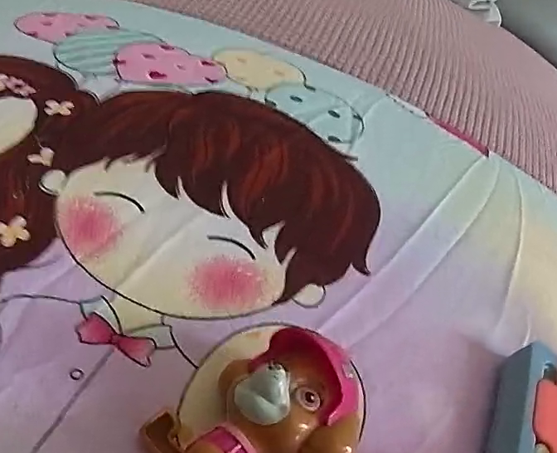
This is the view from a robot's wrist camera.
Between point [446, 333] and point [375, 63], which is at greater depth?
point [375, 63]

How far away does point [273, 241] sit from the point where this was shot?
about 0.198 m

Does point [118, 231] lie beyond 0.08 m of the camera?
yes

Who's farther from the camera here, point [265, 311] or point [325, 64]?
point [325, 64]

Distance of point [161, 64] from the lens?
about 0.275 m

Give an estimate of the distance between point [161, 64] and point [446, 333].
about 0.201 m

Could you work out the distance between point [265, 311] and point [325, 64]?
about 0.258 m

